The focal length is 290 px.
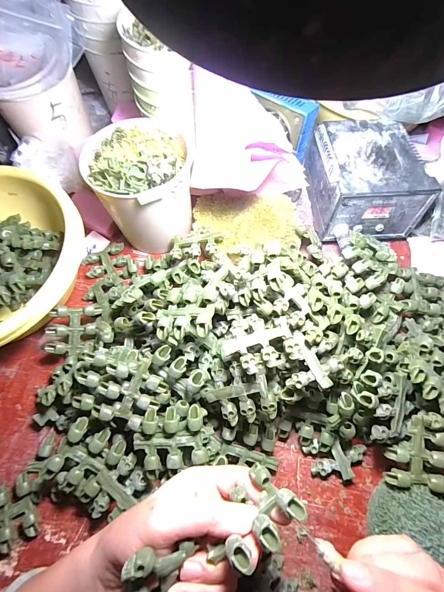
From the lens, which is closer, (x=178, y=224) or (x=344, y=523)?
(x=344, y=523)

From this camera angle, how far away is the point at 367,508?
281 mm

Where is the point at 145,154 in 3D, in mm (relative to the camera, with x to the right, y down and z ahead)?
(-81, -149, 310)

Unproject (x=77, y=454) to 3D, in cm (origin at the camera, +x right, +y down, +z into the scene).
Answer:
(-13.2, 14.5, 26.8)

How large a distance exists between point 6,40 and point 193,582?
0.52 metres

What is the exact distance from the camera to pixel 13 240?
33.5cm

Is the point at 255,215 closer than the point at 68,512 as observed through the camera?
No

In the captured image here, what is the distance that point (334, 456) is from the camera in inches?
11.37

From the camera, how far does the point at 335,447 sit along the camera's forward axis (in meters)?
0.29

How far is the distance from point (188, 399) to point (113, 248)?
0.23m

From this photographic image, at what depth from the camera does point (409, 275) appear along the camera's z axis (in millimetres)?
343

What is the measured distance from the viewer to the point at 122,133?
32.2cm

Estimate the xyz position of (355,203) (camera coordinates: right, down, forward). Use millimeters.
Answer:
(154, -107, 339)

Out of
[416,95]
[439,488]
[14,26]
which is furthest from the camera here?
[416,95]

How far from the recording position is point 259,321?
0.28 metres

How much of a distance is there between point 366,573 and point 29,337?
1.235 feet

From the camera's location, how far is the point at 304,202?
437 millimetres

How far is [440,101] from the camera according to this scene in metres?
0.35

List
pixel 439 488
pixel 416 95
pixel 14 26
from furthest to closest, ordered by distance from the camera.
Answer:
pixel 416 95
pixel 14 26
pixel 439 488

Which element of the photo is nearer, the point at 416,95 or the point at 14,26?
the point at 14,26

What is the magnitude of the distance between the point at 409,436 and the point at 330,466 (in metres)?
0.08

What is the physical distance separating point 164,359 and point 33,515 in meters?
0.19

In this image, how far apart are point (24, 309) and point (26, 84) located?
0.888ft
